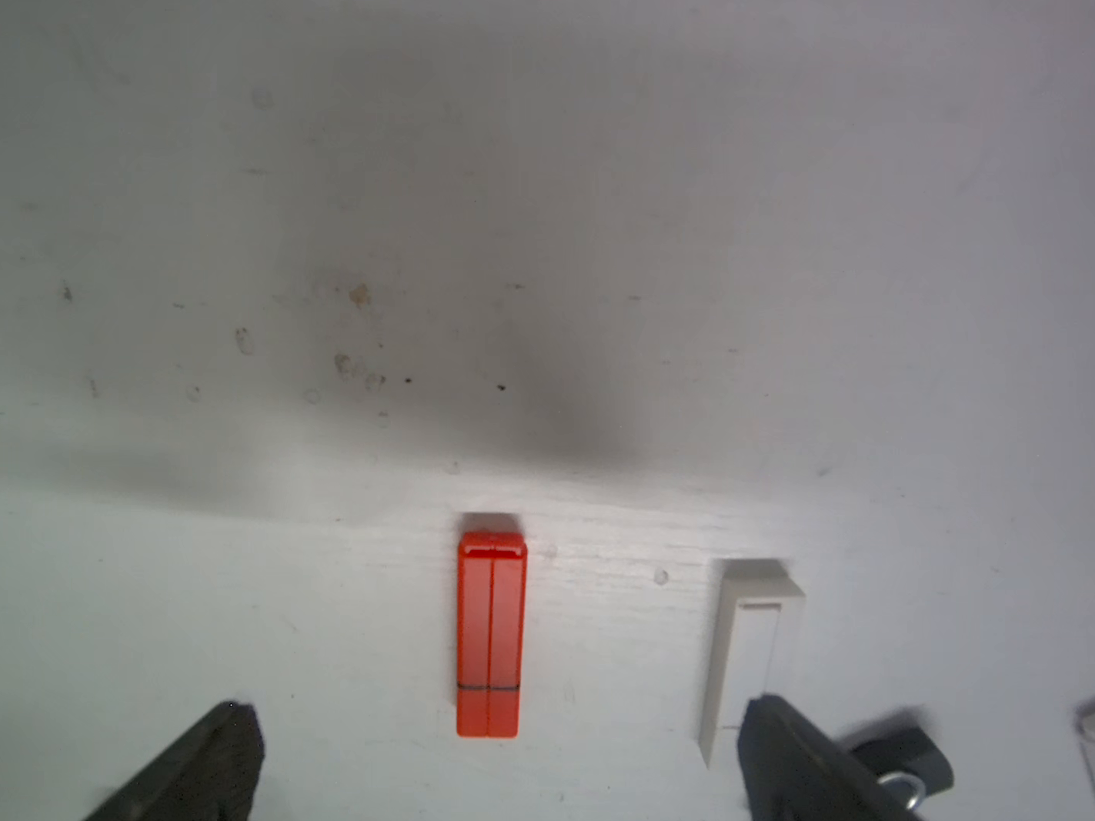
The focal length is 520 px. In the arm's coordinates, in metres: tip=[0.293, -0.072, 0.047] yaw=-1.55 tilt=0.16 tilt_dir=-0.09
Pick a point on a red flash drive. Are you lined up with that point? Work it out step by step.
Red flash drive: pixel (494, 553)
Spot straight below the gripper: (505, 603)
Offset right in the image ≈ -0.002 m
Offset up in the image ≈ 0.013 m
Image right, in the arm's axes = (cos(yaw), sin(yaw)) = (cos(-1.55), sin(-1.55)) = (0.021, -1.000)
Image up, in the arm's axes = (-sin(yaw), cos(yaw)) = (1.000, 0.021)
Move = offset right × image right + offset up × image up = -0.002 × (0.021, -1.000) + 0.013 × (1.000, 0.021) = (0.013, 0.002) m
Target = tip + move = (0.293, -0.072) + (0.013, 0.002) = (0.306, -0.070) m
Distance to move = √(0.013² + 0.002²) = 0.013 m
Lined up (within 0.02 m)? 0.013 < 0.02, so yes
